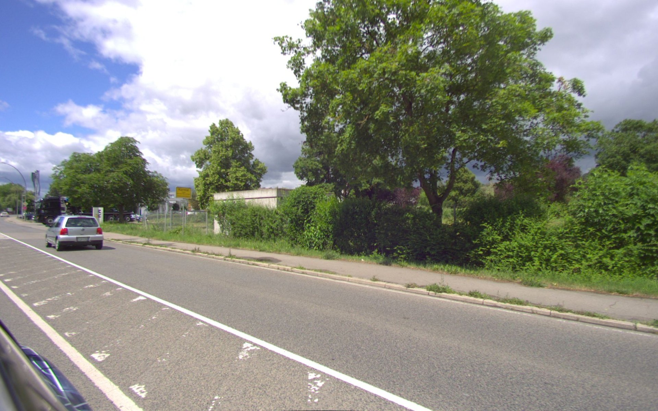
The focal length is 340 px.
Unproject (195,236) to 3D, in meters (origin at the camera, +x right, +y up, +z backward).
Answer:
(-7.12, -1.72, -18.95)

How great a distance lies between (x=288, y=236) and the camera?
611 inches

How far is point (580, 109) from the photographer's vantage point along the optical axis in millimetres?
8815

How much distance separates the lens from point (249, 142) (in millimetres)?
40295

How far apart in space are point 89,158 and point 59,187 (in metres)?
6.55

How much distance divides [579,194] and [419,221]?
4186mm

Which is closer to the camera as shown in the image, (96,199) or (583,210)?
(583,210)

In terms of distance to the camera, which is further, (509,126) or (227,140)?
(227,140)

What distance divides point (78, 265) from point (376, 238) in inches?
362

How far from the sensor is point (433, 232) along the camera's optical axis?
1048cm

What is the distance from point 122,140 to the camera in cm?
4081

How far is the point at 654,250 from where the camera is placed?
23.9 feet

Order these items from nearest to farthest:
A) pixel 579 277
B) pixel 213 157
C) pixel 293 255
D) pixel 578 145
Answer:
pixel 579 277 < pixel 578 145 < pixel 293 255 < pixel 213 157

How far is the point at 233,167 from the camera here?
37.5 meters

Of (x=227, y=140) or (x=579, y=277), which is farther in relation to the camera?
(x=227, y=140)

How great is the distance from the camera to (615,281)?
7081mm

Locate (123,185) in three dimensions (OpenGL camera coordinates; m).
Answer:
(-22.86, 2.04, -39.03)

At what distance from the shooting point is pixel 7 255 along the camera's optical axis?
12.2 metres

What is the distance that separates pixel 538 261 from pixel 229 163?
33.9m

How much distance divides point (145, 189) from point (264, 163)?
15762 millimetres

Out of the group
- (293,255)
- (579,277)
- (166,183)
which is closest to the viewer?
(579,277)

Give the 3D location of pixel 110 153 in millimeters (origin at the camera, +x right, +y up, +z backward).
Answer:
(-24731, 5754, -39570)

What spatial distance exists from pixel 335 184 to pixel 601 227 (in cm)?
3092
